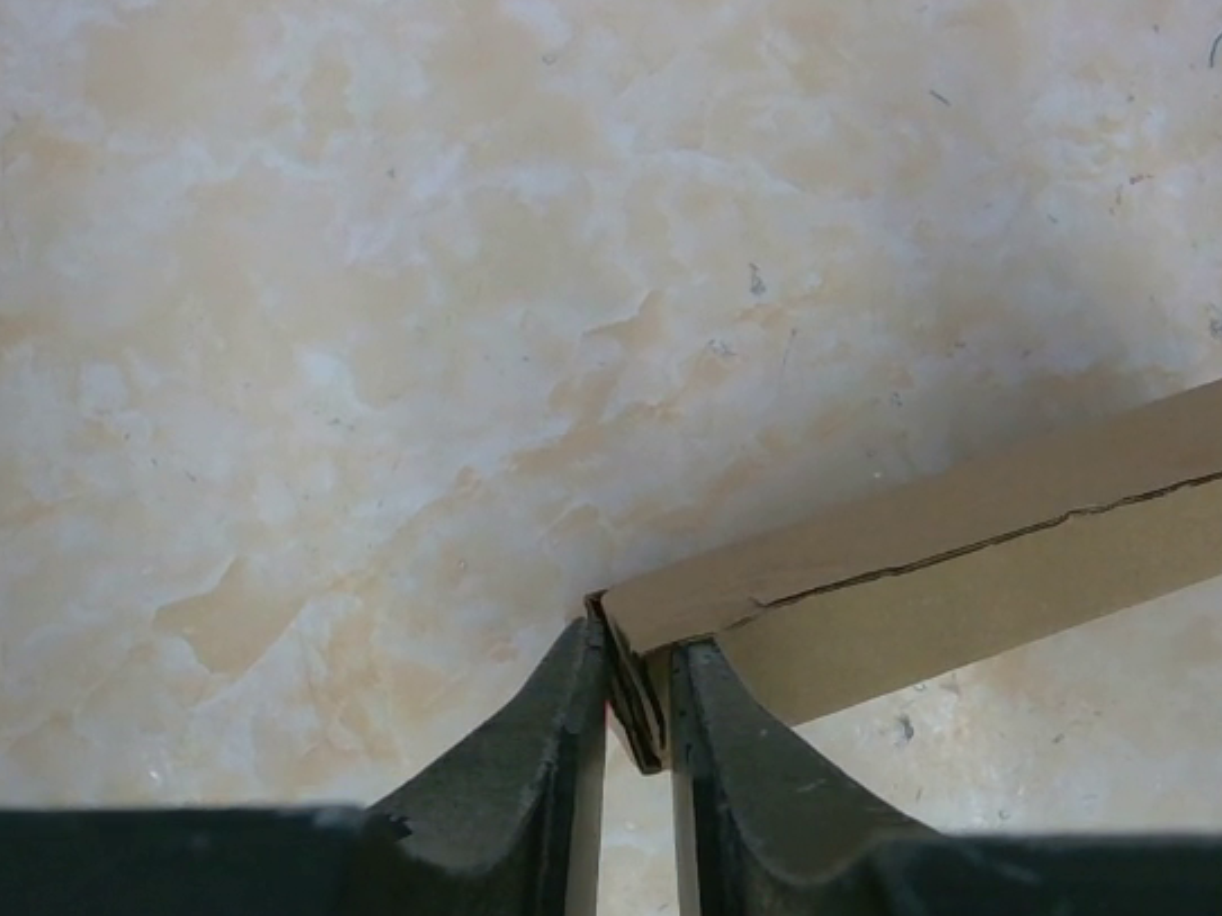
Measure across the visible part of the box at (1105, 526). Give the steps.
True span ≈ 3.2 cm
Endpoints: (1072, 430), (1133, 604)
Span in pixels = sqrt((1133 - 1072)^2 + (604 - 430)^2) = 184 px
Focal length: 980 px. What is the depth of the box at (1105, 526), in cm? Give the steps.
Depth = focal length * true span / span in pixels = 980 * 3.2 / 184 = 17.0 cm
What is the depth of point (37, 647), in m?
0.275
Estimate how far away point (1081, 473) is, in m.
0.162
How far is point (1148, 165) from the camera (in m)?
0.323
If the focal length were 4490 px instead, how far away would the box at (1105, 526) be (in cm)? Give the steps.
Depth = focal length * true span / span in pixels = 4490 * 3.2 / 184 = 78.1 cm
